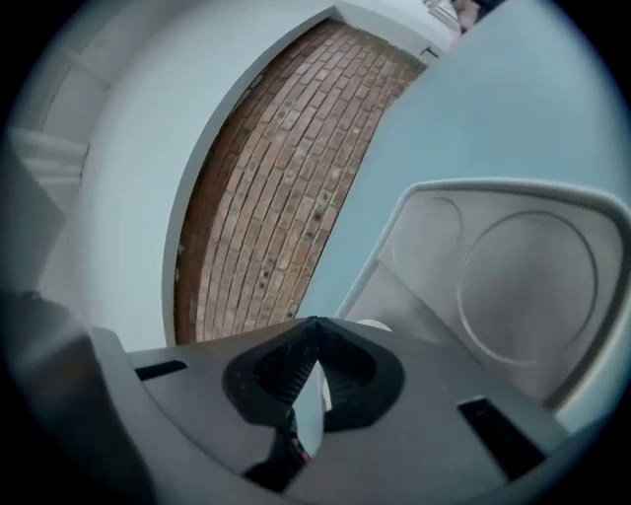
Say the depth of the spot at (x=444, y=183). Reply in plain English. Around 12.7 centimeters.
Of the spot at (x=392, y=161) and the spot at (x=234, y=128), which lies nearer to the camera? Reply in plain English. the spot at (x=392, y=161)
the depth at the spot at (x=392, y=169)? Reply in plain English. Somewhere near 32.9 centimeters.
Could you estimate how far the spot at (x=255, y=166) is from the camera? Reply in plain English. I'd say 64.1 centimeters.
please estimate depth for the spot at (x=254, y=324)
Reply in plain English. Roughly 78.4 centimeters.
